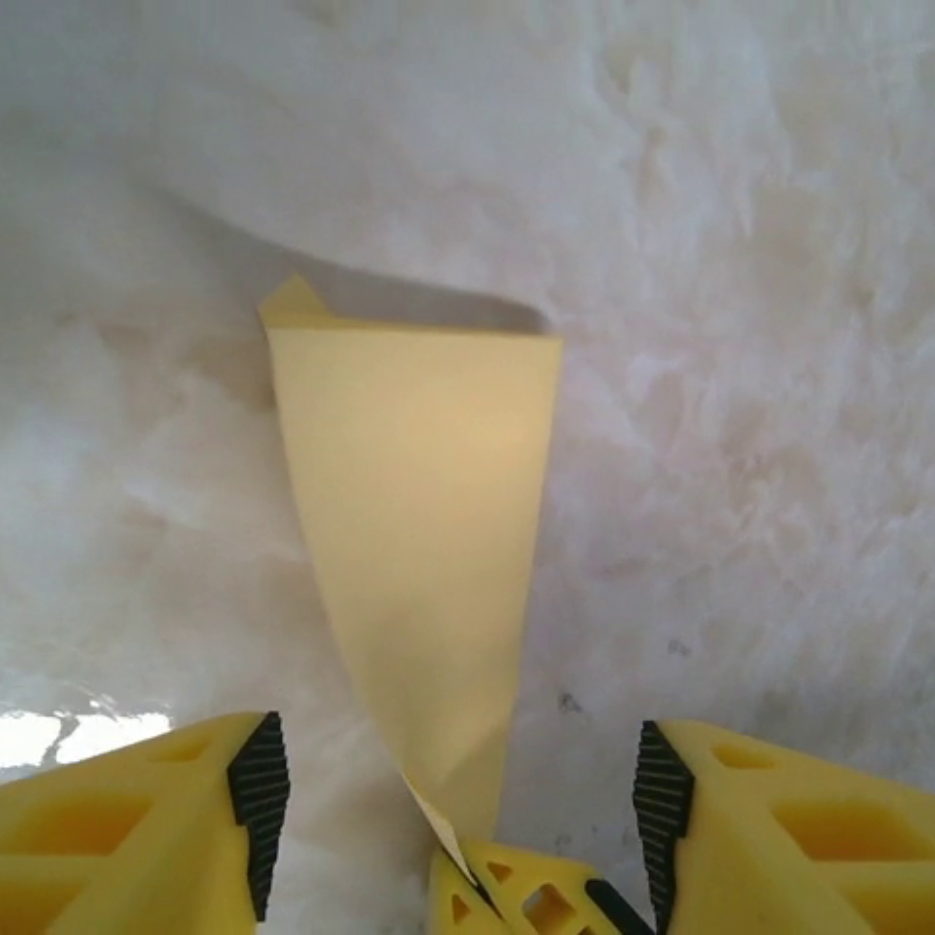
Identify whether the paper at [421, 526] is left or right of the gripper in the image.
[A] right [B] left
[B]
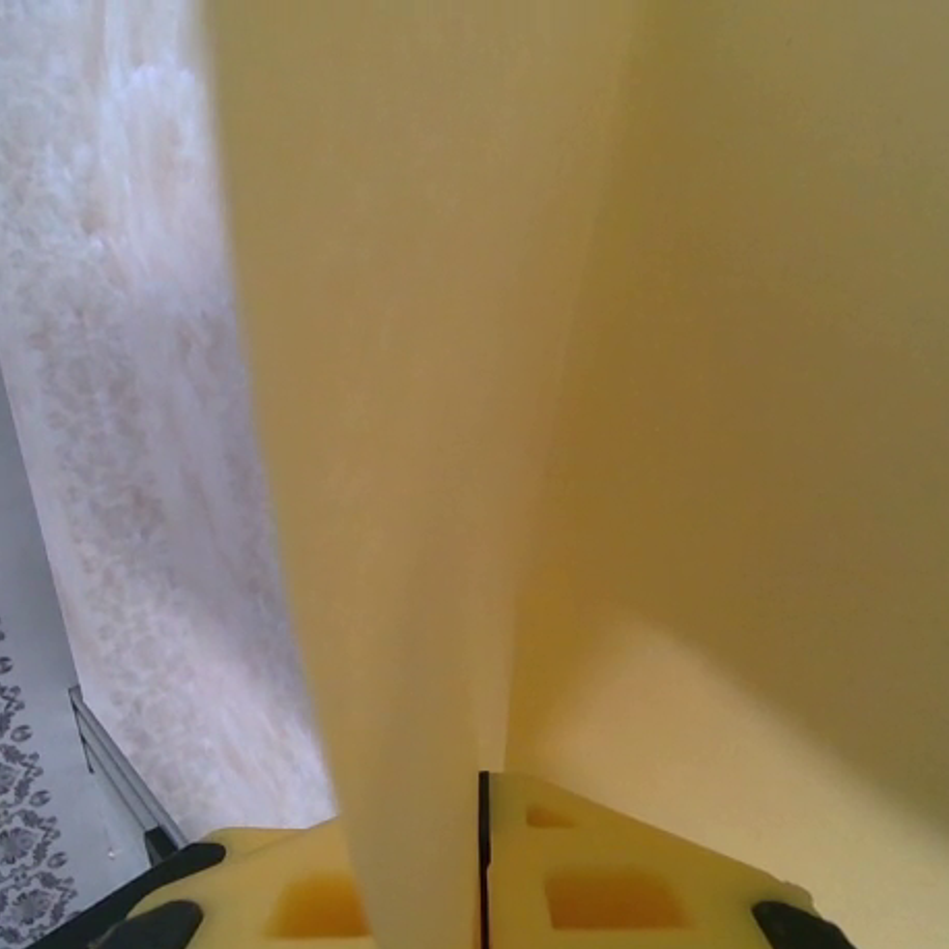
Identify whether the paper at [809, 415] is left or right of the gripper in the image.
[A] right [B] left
[A]
